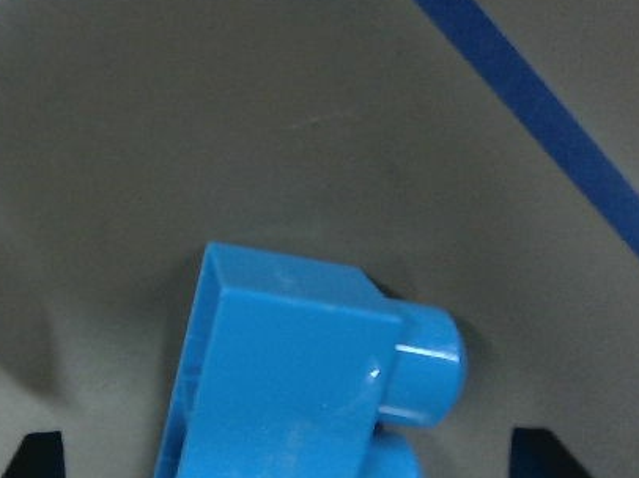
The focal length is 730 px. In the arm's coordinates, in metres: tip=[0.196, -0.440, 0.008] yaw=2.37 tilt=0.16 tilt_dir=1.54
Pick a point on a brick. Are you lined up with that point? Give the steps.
Brick: at (293, 431)
Going straight down, the gripper lands at: (290, 441)
Gap right in the picture: about -0.002 m
Gap up in the picture: about 0.012 m
Picture right, in the arm's axes = (cos(yaw), sin(yaw)) = (cos(2.37), sin(2.37)) = (-0.717, 0.697)
Picture up, in the arm's axes = (-sin(yaw), cos(yaw)) = (-0.697, -0.717)
Move = gap right * picture right + gap up * picture up = -0.002 * (-0.717, 0.697) + 0.012 * (-0.697, -0.717) = (-0.007, -0.010) m
New position = tip + move = (0.196, -0.440) + (-0.007, -0.010) = (0.189, -0.450) m
Length of the move = sqrt((-0.007)^2 + (-0.010)^2) = 0.012 m
Lined up (within 0.02 m)? 0.012 < 0.02, so yes
